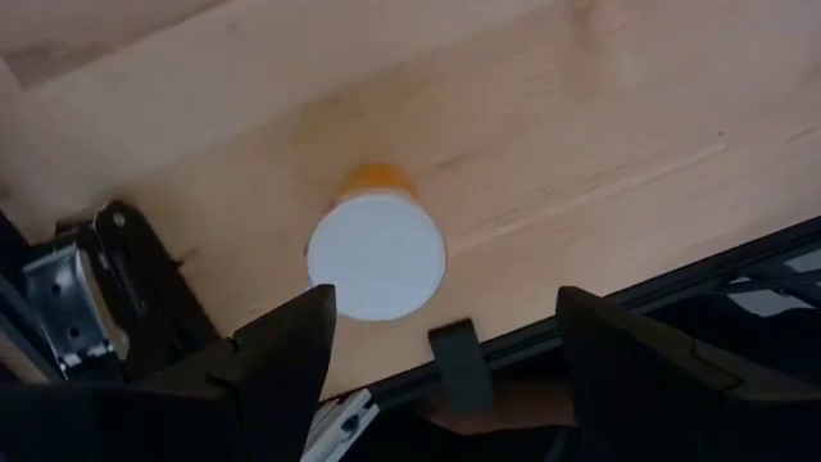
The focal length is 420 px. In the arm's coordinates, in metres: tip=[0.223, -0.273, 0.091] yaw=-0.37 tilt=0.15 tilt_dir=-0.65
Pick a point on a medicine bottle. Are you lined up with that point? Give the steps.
Medicine bottle: at (376, 254)
Going straight down, the gripper lands at: (434, 266)
Gap right in the image ≈ -0.019 m
Gap up in the image ≈ 0.004 m
Image right, in the arm's axes = (cos(yaw), sin(yaw)) = (cos(-0.37), sin(-0.37)) = (0.932, -0.362)
Image up, in the arm's axes = (-sin(yaw), cos(yaw)) = (0.362, 0.932)
Move = gap right * image right + gap up * image up = -0.019 * (0.932, -0.362) + 0.004 * (0.362, 0.932) = (-0.016, 0.011) m
Target = tip + move = (0.223, -0.273) + (-0.016, 0.011) = (0.207, -0.262) m
Length of the move = sqrt((-0.016)^2 + 0.011^2) = 0.019 m
Lined up (within 0.02 m)? 0.019 < 0.02, so yes
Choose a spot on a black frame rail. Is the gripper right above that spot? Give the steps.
Black frame rail: at (667, 289)
Going straight down, the gripper lands at: (434, 266)
Gap right in the image ≈ 0.144 m
Gap up in the image ≈ -0.055 m
Image right, in the arm's axes = (cos(yaw), sin(yaw)) = (cos(-0.37), sin(-0.37)) = (0.932, -0.362)
Image up, in the arm's axes = (-sin(yaw), cos(yaw)) = (0.362, 0.932)
Move = gap right * image right + gap up * image up = 0.144 * (0.932, -0.362) + (-0.055) * (0.362, 0.932) = (0.114, -0.103) m
Target = tip + move = (0.223, -0.273) + (0.114, -0.103) = (0.337, -0.376) m
Length of the move = sqrt(0.114^2 + (-0.103)^2) = 0.154 m
Lined up (within 0.02 m)? 0.154 >= 0.02, so no
